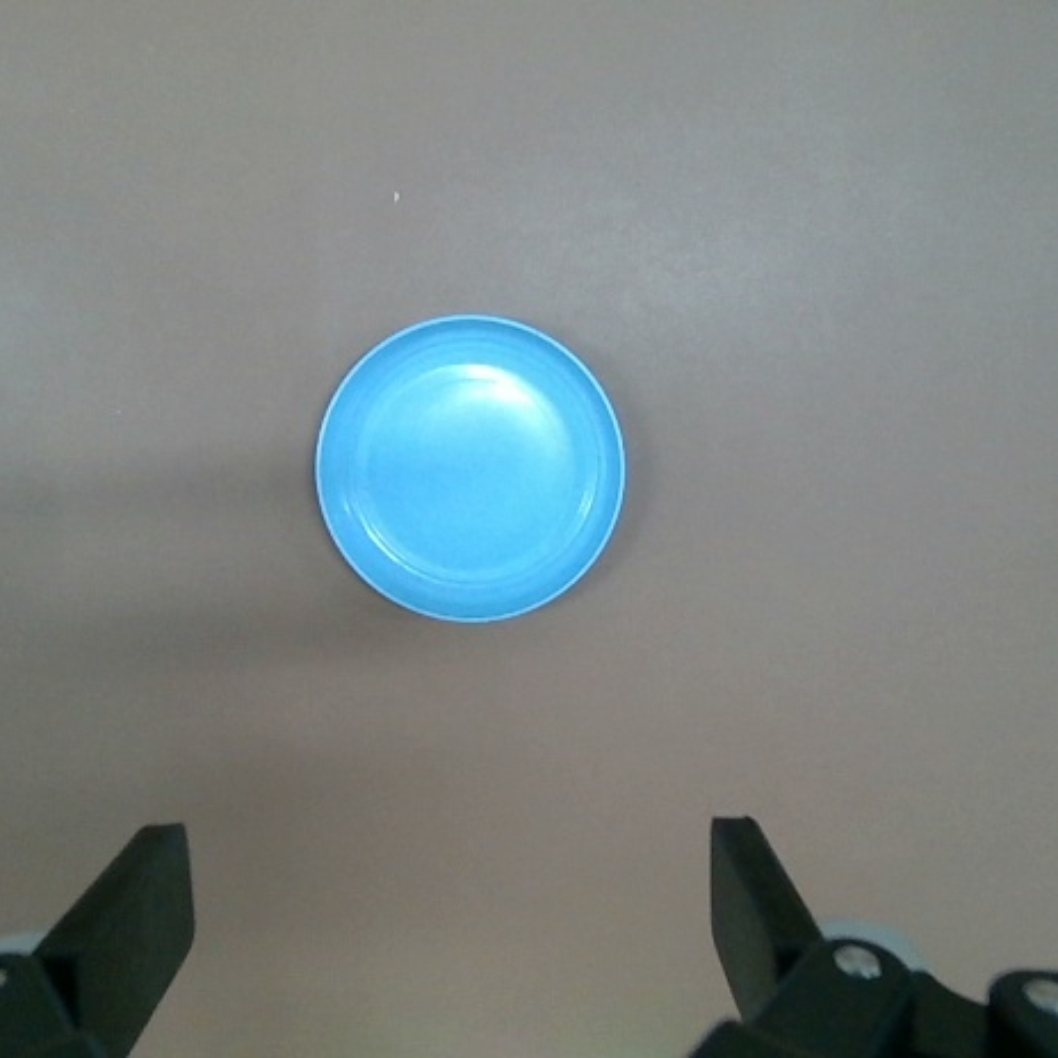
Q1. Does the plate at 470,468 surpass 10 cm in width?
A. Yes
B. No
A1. A. Yes

